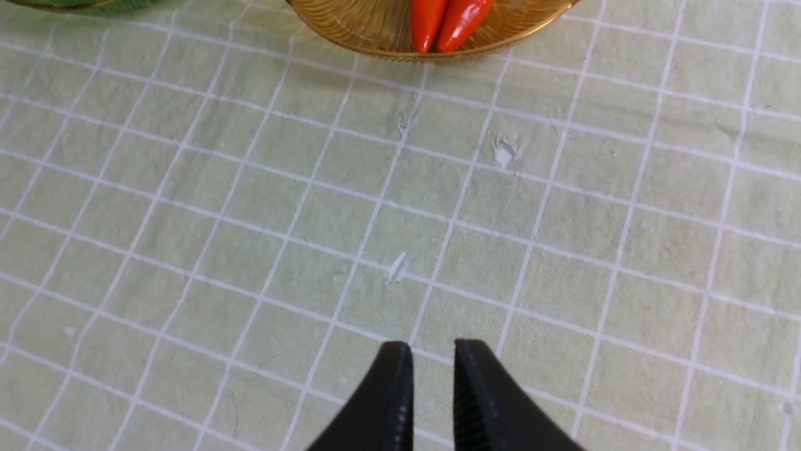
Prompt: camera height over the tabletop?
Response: Roughly 320mm.

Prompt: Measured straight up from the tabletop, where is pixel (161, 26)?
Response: Roughly 0mm.

